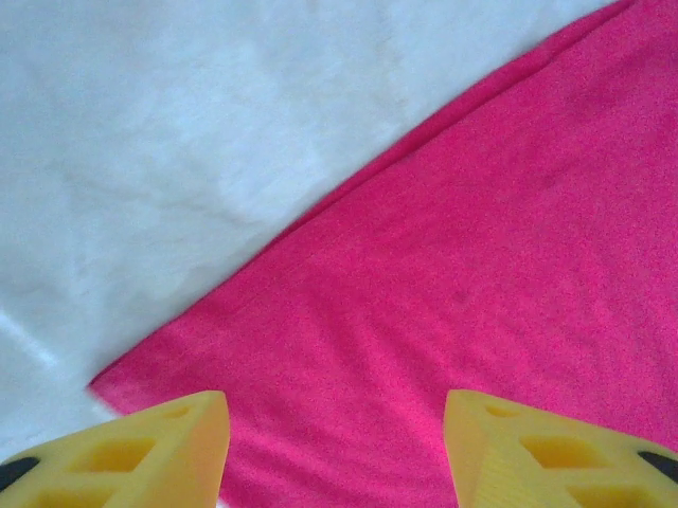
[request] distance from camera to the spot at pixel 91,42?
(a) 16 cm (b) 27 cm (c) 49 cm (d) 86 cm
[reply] a
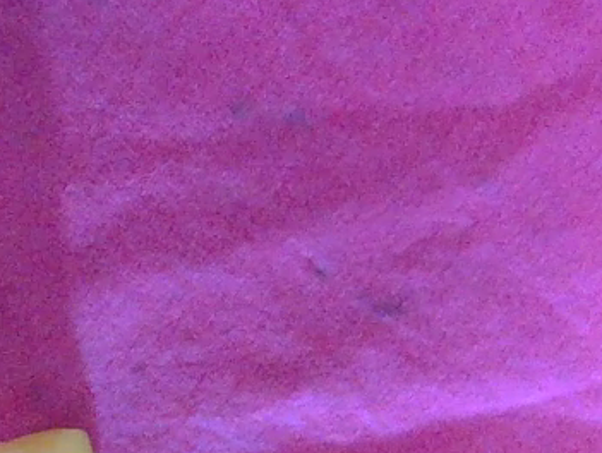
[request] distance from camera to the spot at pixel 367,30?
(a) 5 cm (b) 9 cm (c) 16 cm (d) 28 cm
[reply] b
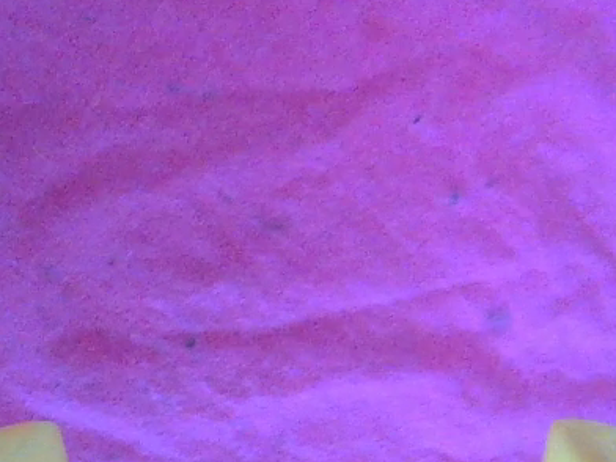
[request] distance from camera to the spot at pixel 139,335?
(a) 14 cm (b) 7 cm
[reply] a
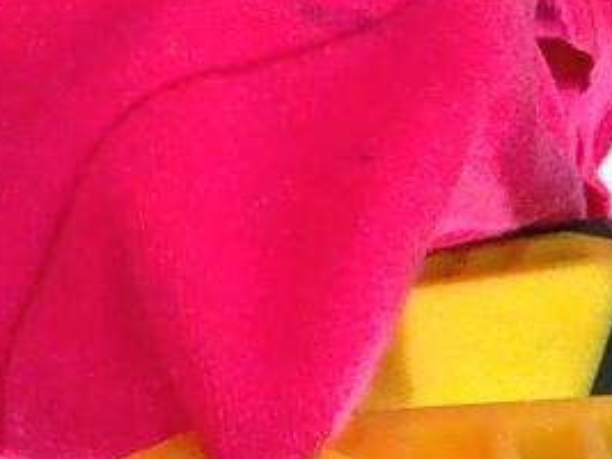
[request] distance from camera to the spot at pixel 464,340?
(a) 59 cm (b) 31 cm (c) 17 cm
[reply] c
